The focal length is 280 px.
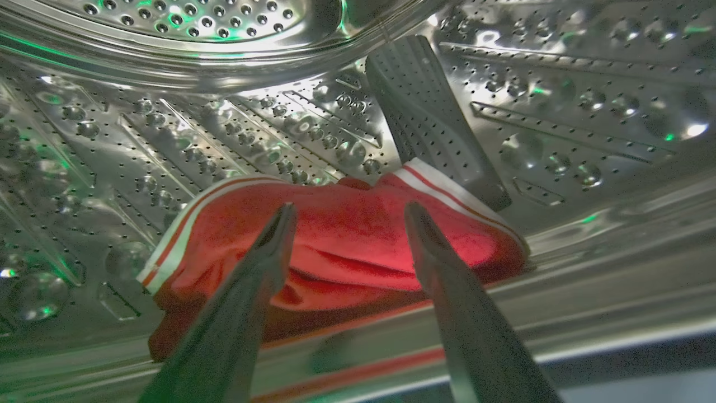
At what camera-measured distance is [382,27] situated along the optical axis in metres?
0.288

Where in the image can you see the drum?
(268, 134)

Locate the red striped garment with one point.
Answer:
(335, 241)
